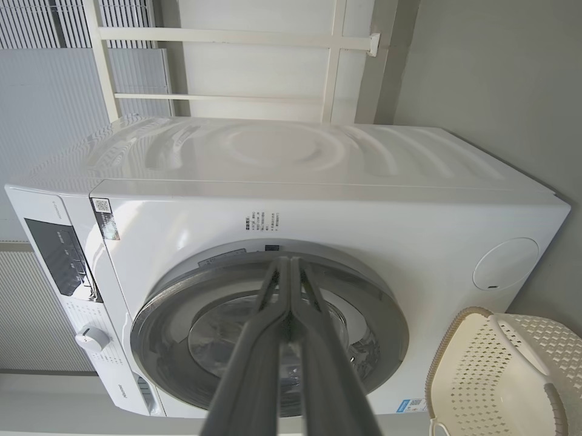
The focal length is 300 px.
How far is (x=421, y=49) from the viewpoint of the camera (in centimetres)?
87.0

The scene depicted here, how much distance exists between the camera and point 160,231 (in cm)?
36.1

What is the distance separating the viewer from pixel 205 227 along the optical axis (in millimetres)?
362

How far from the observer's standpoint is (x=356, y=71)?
1.103 meters

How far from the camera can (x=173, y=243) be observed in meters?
0.370

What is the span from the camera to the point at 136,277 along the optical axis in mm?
397

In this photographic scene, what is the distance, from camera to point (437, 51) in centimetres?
77.8

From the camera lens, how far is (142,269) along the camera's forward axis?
39.1cm

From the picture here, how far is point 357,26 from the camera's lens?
1026mm
